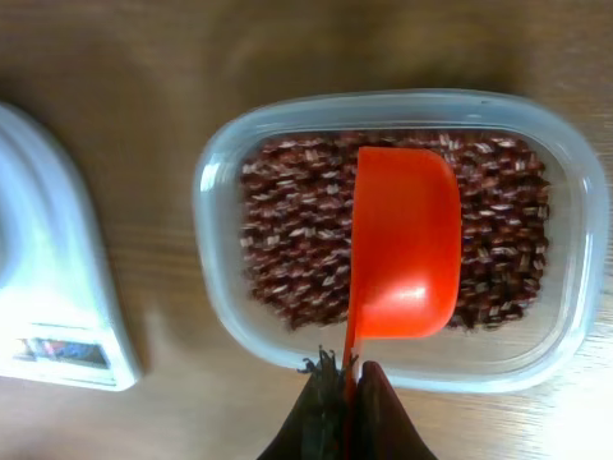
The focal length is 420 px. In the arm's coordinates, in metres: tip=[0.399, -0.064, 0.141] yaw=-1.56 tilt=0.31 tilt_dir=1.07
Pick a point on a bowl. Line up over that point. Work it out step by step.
Bowl: at (499, 362)
Spot straight below the gripper: (428, 222)
Offset right in the picture ~ 0.040 m
Offset up in the picture ~ -0.040 m
Picture right, in the arm's axes = (cos(yaw), sin(yaw)) = (cos(-1.56), sin(-1.56)) = (0.011, -1.000)
Picture up, in the arm's axes = (-sin(yaw), cos(yaw)) = (1.000, 0.011)
Move = offset right * picture right + offset up * picture up = 0.040 * (0.011, -1.000) + (-0.040) * (1.000, 0.011) = (-0.040, -0.040) m
Goal = tip + move = (0.399, -0.064) + (-0.040, -0.040) = (0.359, -0.104) m
Distance to move = sqrt((-0.040)**2 + (-0.040)**2) = 0.057 m
Lined up before moving (within 0.02 m)? 0.057 >= 0.02, so no
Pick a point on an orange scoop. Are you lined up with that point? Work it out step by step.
Orange scoop: at (405, 257)
Spot straight below the gripper: (428, 222)
Offset right in the picture ~ 0.008 m, ignoring height (the point only appears left of the landing spot because of the viewpoint)
Offset up in the picture ~ 0.026 m, ignoring height (the point only appears below the landing spot because of the viewpoint)
Picture right, in the arm's axes = (cos(yaw), sin(yaw)) = (cos(-1.56), sin(-1.56)) = (0.011, -1.000)
Picture up, in the arm's axes = (-sin(yaw), cos(yaw)) = (1.000, 0.011)
Move = offset right * picture right + offset up * picture up = 0.008 * (0.011, -1.000) + 0.026 * (1.000, 0.011) = (0.026, -0.008) m
Goal = tip + move = (0.399, -0.064) + (0.026, -0.008) = (0.425, -0.072) m
Distance to move = sqrt(0.026**2 + (-0.008)**2) = 0.027 m
Lined up (within 0.02 m)? 0.027 >= 0.02, so no
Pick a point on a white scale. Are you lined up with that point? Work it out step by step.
White scale: at (33, 302)
Spot straight below the gripper: (428, 222)
Offset right in the picture ~ -0.282 m
Offset up in the picture ~ -0.078 m
Picture right, in the arm's axes = (cos(yaw), sin(yaw)) = (cos(-1.56), sin(-1.56)) = (0.011, -1.000)
Picture up, in the arm's axes = (-sin(yaw), cos(yaw)) = (1.000, 0.011)
Move = offset right * picture right + offset up * picture up = -0.282 * (0.011, -1.000) + (-0.078) * (1.000, 0.011) = (-0.081, 0.281) m
Goal = tip + move = (0.399, -0.064) + (-0.081, 0.281) = (0.318, 0.217) m
Distance to move = sqrt((-0.081)**2 + 0.281**2) = 0.292 m
Lined up (within 0.02 m)? 0.292 >= 0.02, so no
